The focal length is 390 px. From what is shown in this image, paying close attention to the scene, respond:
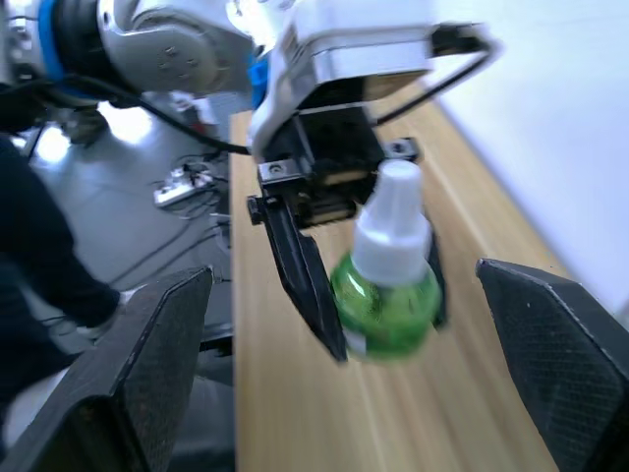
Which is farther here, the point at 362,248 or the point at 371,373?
the point at 371,373

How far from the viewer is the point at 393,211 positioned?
120mm

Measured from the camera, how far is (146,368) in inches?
2.59

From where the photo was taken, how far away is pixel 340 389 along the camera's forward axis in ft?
0.927

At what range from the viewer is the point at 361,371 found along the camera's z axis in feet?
0.946

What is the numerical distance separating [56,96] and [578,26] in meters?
0.346

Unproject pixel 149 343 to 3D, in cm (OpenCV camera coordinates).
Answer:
(-2.9, 1.9, 6.7)

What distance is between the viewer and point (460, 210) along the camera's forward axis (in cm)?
37.5

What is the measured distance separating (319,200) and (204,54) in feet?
0.359

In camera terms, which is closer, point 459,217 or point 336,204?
point 336,204

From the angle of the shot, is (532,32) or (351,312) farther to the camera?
(532,32)

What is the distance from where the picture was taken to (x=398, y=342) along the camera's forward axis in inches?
5.52

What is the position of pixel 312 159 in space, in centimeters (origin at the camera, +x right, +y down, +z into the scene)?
(-0.1, -3.1, 15.9)

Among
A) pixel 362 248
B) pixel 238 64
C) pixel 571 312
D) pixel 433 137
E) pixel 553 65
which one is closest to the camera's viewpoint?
pixel 571 312

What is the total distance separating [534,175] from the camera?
1.109ft

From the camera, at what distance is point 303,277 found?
0.505ft

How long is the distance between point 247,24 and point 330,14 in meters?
0.112

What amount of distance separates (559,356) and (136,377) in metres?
0.075

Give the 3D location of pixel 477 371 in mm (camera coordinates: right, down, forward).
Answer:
(115, 97, 272)

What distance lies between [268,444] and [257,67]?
0.796 feet

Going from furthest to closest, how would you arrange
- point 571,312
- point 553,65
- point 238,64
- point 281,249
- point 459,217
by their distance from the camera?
point 459,217 > point 553,65 > point 238,64 > point 281,249 > point 571,312

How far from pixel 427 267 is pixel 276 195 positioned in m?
0.071

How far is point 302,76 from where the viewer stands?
12.9 cm
